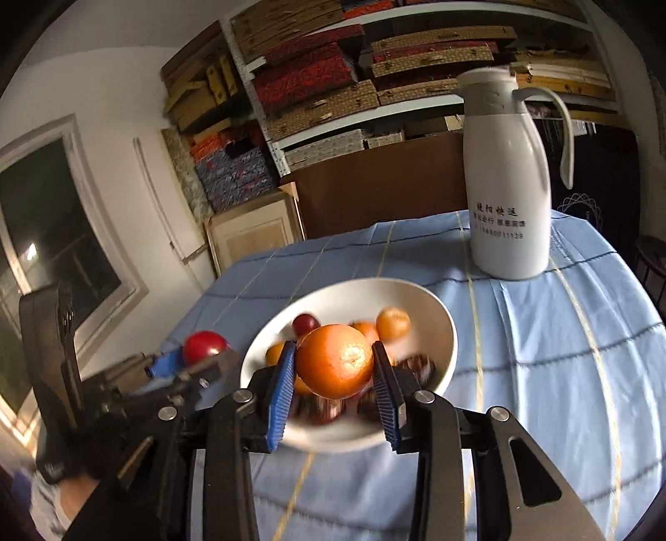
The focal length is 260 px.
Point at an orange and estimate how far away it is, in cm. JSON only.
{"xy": [334, 357], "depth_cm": 10.4}
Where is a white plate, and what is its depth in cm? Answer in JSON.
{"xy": [354, 299], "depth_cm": 37.5}
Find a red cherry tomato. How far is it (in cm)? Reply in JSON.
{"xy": [202, 344], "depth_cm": 17.0}
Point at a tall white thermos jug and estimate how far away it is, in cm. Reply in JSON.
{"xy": [507, 179], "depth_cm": 24.9}
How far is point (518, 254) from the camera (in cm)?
28.8
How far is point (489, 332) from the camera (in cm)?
26.1
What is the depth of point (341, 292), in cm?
38.5
